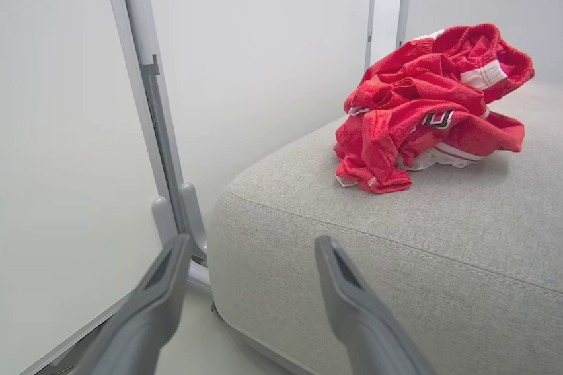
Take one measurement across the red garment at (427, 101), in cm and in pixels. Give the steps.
True size ~ 15.4 cm
Edges: (408, 42), (449, 164)
Size in the image = sqrt((449 - 408)**2 + (164 - 42)**2) = 129 px
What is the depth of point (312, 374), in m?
0.452
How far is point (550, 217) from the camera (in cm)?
28.5
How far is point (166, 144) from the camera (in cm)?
65.6
